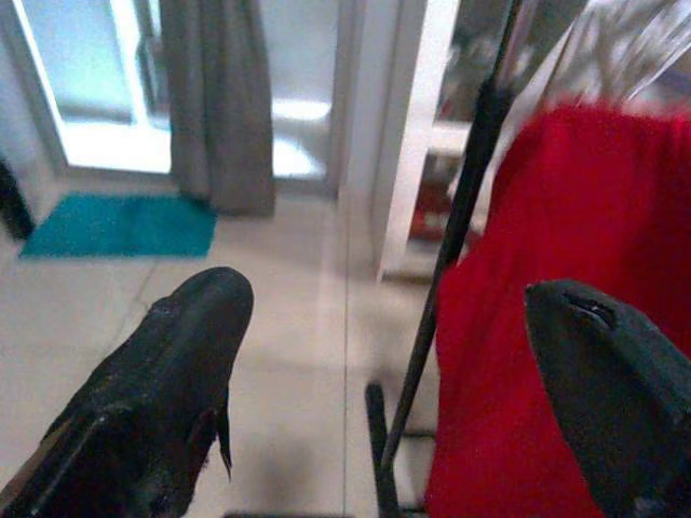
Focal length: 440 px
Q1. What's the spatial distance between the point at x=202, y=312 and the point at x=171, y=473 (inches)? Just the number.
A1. 1.0

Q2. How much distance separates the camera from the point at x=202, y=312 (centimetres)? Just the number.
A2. 7.6

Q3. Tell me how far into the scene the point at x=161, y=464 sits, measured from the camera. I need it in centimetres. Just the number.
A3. 6.2

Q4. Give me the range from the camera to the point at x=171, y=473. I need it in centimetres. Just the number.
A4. 6.4

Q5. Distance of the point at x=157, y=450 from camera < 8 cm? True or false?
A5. True.

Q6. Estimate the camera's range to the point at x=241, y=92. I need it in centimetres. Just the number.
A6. 106.1

